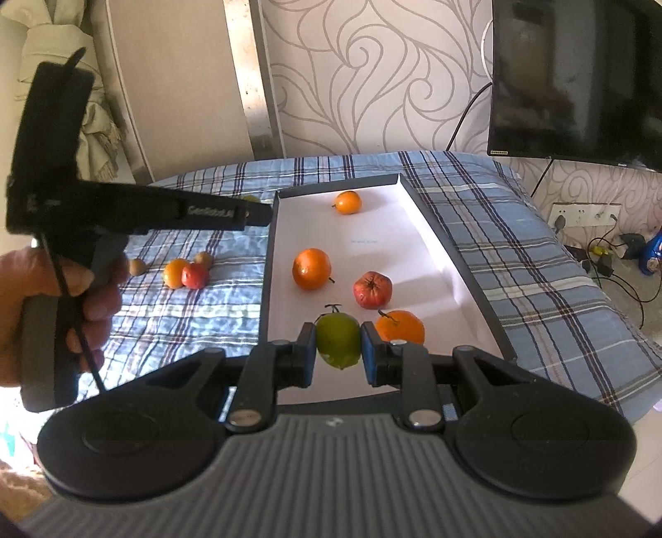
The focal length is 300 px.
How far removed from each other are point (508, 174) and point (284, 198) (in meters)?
0.420

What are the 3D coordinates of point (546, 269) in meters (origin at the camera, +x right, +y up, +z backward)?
(0.241, -0.017, -0.293)

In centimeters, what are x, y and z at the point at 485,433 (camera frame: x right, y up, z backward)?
(2.9, -3.5, -4.7)

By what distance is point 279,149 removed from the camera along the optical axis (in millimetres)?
638

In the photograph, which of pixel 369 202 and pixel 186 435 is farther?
pixel 369 202

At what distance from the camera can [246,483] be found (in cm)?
3.8

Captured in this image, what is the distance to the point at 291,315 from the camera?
0.276 m

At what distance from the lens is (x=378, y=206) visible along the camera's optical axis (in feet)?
1.350

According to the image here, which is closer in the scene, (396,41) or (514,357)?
(514,357)

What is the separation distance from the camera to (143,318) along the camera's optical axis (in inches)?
11.66

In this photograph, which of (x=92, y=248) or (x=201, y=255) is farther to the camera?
(x=201, y=255)

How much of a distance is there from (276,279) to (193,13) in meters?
0.565

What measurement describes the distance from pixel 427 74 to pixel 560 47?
1.040 ft

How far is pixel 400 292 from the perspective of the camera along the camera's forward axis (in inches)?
11.38

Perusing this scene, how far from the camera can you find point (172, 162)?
63.3 centimetres

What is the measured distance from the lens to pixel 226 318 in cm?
29.1

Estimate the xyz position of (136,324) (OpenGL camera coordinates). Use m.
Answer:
(-0.226, -0.080, -0.290)

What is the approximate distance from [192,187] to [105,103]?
0.346 metres

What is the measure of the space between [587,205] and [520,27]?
609mm

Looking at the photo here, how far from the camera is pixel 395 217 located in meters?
0.390

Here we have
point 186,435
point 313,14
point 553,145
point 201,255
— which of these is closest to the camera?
point 186,435

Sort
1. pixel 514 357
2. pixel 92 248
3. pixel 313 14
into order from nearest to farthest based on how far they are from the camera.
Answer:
1. pixel 92 248
2. pixel 514 357
3. pixel 313 14

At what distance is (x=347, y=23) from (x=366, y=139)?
26.7 cm
